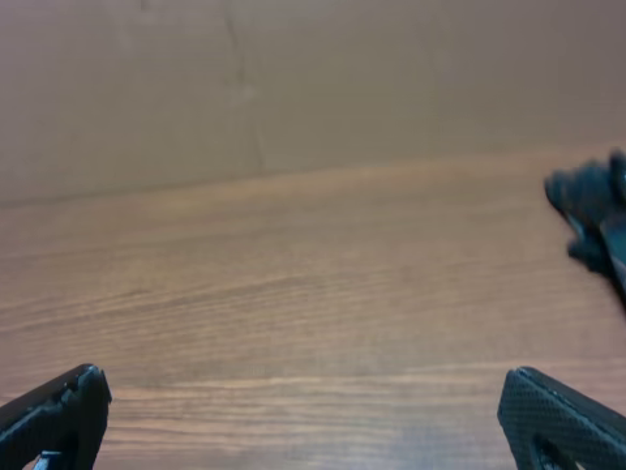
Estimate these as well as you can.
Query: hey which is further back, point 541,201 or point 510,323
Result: The farther one is point 541,201.
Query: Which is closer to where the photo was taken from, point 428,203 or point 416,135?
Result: Point 428,203 is closer to the camera.
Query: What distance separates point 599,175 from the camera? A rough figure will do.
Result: Roughly 45 centimetres.
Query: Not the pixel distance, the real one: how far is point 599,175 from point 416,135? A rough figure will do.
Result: Straight line: 22 centimetres.
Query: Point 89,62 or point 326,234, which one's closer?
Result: Point 326,234, I think.
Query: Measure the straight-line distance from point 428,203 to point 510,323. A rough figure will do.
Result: Estimated: 20 centimetres.
